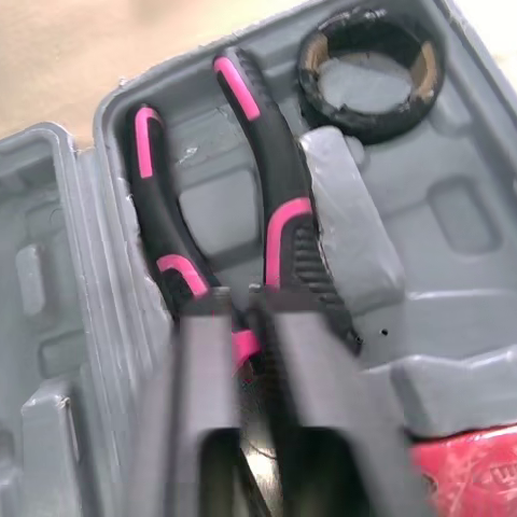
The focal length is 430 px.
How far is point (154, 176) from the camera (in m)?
0.144
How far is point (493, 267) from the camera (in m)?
0.117
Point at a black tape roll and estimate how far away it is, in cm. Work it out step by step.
Position in the image: (361, 29)
Endpoints: (300, 52), (437, 96)
Size in pixels = √((437 − 300)² + (96 − 52)²) = 144 px
Physical size ≈ 4.5 cm
Depth = focal length × physical size / size in pixels = 430 × 4.5 / 144 = 13.4 cm
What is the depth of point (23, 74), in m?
0.202
